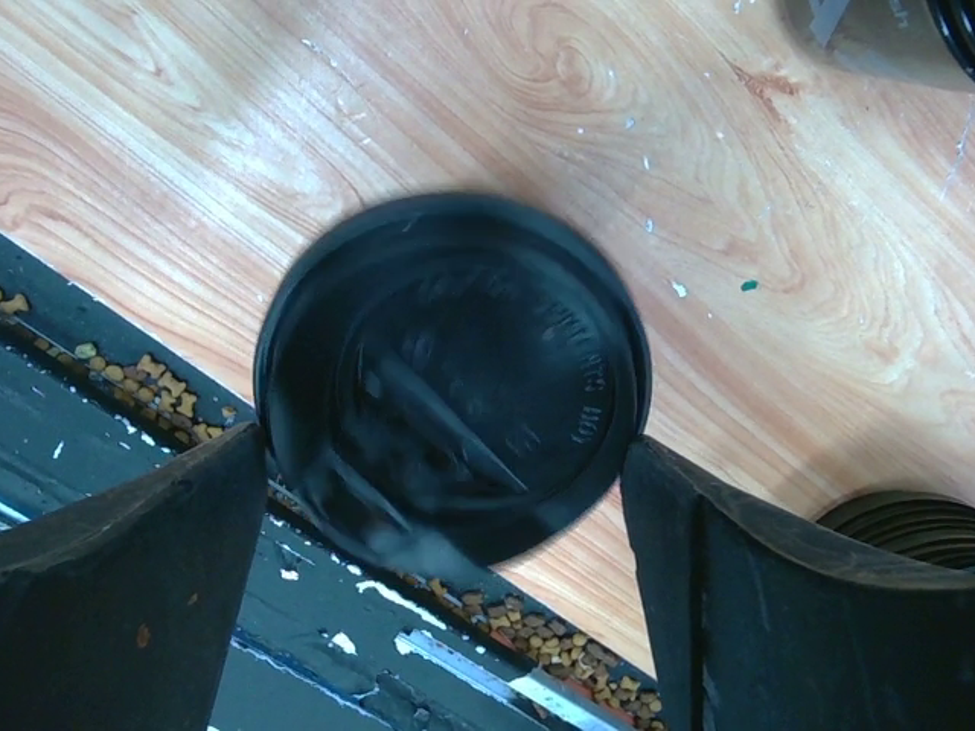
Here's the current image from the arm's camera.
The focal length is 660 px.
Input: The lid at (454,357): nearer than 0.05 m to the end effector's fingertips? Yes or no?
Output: yes
